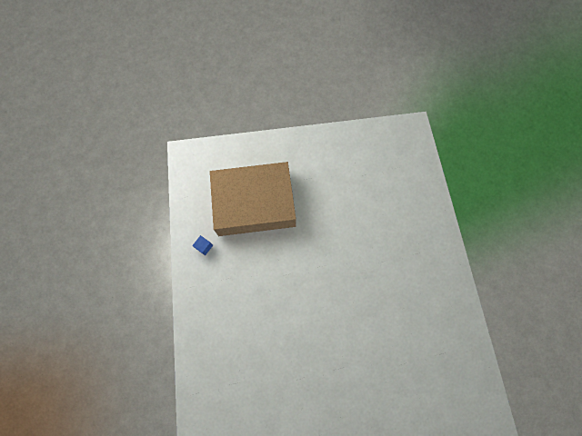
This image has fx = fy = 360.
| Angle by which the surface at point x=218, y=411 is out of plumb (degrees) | 90 |
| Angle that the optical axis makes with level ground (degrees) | 72 |
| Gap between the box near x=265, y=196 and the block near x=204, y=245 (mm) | 31 |
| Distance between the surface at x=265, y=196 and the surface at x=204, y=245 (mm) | 234 |
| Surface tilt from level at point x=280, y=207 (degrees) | 0 |
